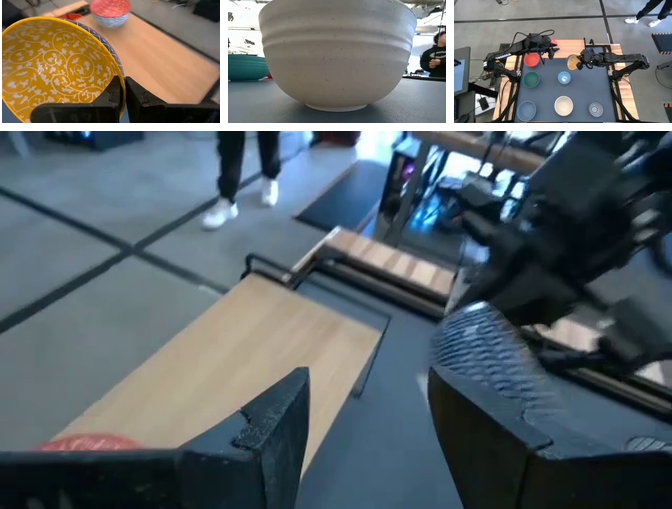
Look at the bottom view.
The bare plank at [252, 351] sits 289 mm from the gripper's fingertips.
